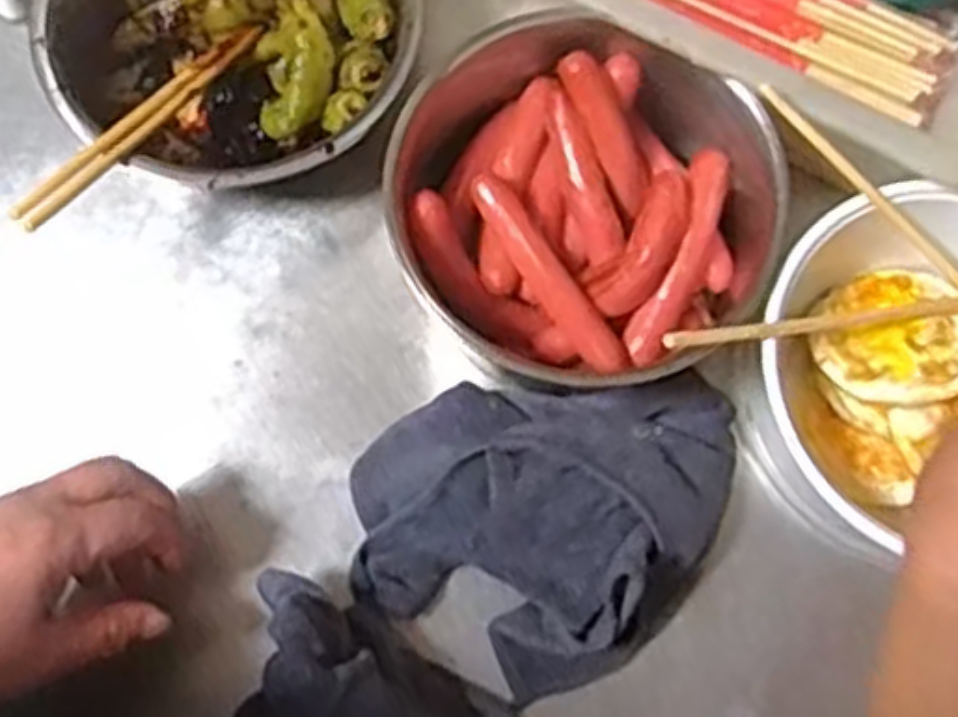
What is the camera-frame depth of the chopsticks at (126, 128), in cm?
56.9
